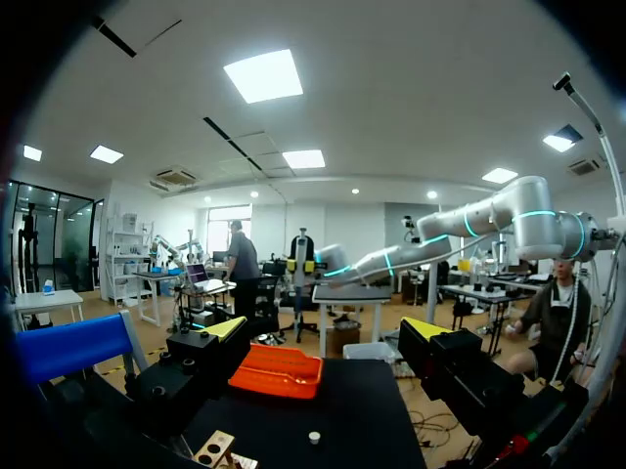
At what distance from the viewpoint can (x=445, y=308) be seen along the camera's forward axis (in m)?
3.766

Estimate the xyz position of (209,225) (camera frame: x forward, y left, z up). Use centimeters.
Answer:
(567.8, 346.9, 59.4)

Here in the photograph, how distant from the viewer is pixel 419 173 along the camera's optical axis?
138.60 inches

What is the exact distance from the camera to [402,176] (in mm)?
3738

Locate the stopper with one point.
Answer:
[313,436]

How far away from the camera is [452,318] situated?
3058 millimetres

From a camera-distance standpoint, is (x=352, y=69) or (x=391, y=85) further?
(x=391, y=85)

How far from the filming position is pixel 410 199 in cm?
505.4

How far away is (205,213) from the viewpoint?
562.9 centimetres

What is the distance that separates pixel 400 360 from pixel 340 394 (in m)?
1.736

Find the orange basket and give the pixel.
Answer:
(275, 369)

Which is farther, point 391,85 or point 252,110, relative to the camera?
point 252,110

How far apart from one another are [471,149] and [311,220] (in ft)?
13.596

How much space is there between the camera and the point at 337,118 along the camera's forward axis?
6.778 feet

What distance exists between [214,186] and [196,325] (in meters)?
3.041

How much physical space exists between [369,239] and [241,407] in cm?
522.5

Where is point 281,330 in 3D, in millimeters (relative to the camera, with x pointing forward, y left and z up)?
(2666, 580, -1195)

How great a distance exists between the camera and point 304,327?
277.4cm

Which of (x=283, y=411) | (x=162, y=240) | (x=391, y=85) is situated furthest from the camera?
(x=162, y=240)
